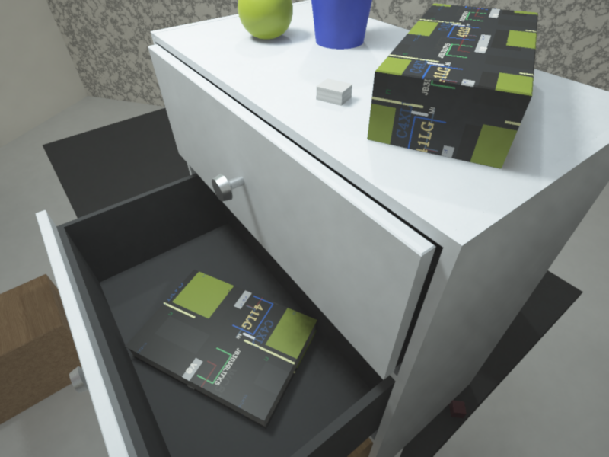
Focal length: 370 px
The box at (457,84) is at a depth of 21.2 cm.
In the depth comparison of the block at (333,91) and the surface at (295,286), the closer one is the block at (333,91).
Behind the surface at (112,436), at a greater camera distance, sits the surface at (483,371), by 36.7 cm.
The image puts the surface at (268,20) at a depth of 39.2 cm.
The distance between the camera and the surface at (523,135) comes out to 26.2 cm.
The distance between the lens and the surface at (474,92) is 21.1 cm.
